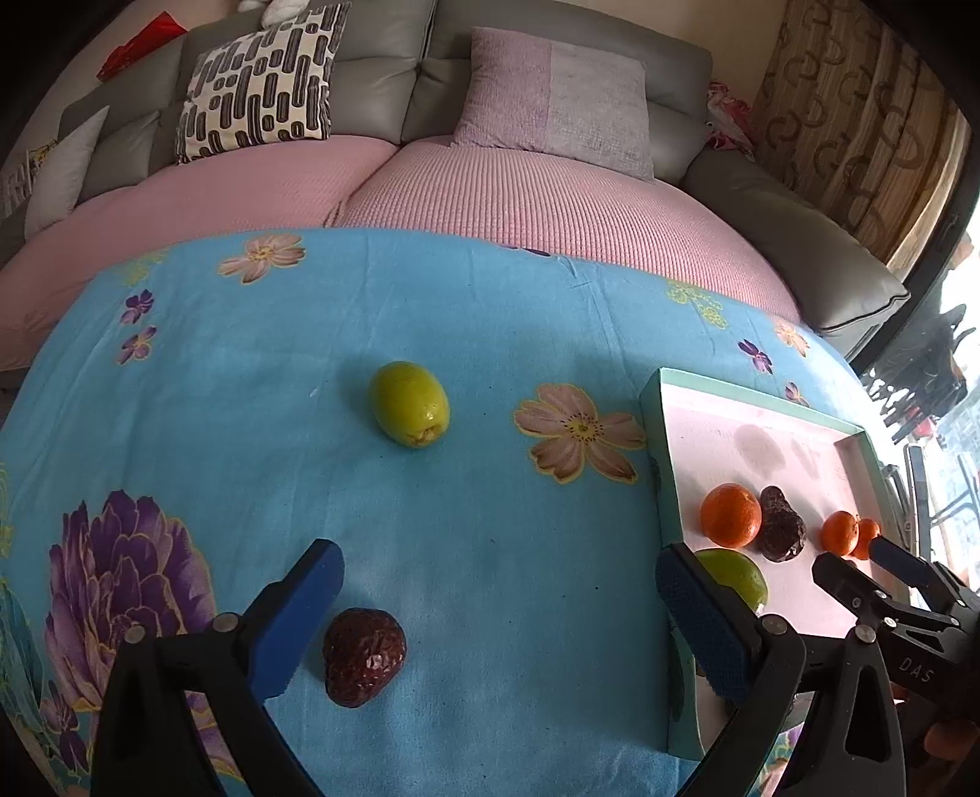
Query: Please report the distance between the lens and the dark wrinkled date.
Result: 110 mm
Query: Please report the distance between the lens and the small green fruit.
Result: 180 mm
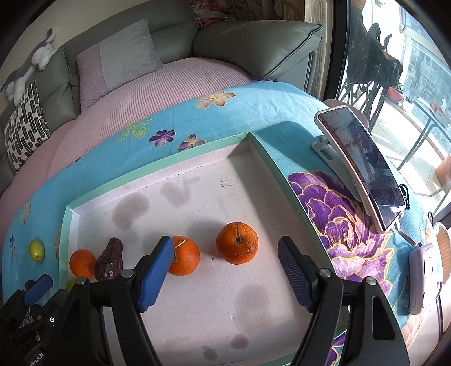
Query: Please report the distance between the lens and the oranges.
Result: 130 mm
